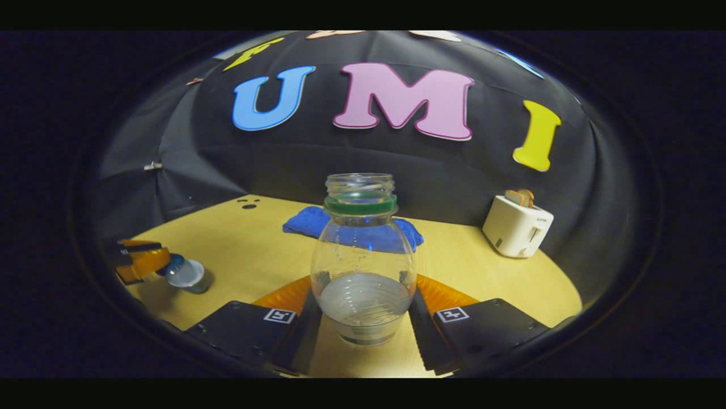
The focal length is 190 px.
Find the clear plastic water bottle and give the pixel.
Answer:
(363, 267)

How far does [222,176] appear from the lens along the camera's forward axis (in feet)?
1.88

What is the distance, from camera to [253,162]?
0.58 metres

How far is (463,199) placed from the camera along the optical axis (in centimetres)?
53.3

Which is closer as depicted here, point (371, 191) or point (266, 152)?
point (371, 191)

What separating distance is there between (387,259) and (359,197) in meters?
0.04

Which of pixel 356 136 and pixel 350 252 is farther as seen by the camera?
pixel 356 136

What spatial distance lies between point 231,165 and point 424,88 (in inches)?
28.48

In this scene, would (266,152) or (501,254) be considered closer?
(501,254)

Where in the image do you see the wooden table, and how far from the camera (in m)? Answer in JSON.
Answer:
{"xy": [481, 278], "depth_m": 0.301}

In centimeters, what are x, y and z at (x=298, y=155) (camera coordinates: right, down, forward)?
(-20.4, -25.5, 56.6)

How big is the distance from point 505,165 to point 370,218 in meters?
0.61

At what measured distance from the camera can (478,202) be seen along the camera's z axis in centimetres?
52.5

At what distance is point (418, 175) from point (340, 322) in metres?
0.53

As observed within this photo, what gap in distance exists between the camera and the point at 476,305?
75mm

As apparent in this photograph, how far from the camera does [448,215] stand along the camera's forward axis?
0.58 m

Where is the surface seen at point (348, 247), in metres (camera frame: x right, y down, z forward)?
(-0.005, 0.014, 0.091)

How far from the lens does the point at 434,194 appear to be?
0.55 metres

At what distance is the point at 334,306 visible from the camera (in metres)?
0.09
